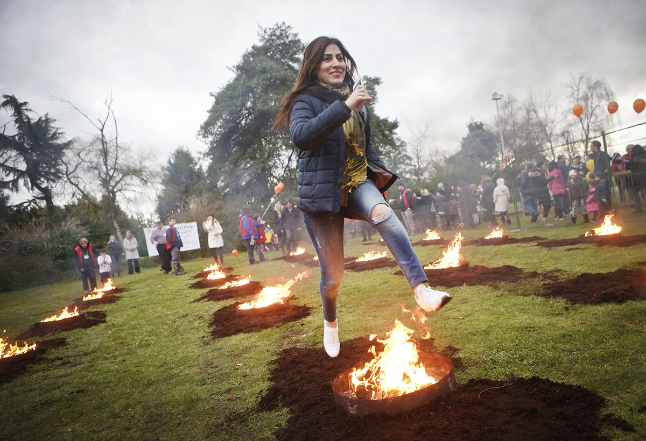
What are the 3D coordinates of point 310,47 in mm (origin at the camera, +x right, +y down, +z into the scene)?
(-87, -1244, 2795)

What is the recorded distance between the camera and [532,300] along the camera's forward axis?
173 inches

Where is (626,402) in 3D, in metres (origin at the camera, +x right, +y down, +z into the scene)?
(1.64, 0.99, 2.12)

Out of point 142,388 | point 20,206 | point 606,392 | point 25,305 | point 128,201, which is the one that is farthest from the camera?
point 128,201

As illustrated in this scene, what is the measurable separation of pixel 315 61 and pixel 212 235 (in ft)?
38.8

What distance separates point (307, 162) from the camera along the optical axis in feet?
8.48

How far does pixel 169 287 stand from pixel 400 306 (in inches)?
321

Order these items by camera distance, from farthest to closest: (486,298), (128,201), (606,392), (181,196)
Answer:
(181,196) > (128,201) > (486,298) > (606,392)

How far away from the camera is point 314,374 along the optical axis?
3.12m

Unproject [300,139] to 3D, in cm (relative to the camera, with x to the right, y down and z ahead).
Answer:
(-14, -50, 239)

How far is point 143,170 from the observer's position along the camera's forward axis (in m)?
28.8

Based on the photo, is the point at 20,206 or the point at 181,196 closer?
the point at 20,206

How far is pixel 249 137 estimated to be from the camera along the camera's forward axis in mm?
27516

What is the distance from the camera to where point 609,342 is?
2918 millimetres

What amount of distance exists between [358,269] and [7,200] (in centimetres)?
2101

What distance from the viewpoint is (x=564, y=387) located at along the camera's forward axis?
2293 mm

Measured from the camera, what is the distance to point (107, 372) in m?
4.29

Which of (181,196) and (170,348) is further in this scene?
(181,196)

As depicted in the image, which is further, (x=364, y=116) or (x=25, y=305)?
(x=25, y=305)

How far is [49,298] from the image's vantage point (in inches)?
535

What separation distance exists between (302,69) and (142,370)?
3487 mm

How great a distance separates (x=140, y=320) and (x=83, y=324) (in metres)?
1.13

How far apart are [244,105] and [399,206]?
1261 centimetres
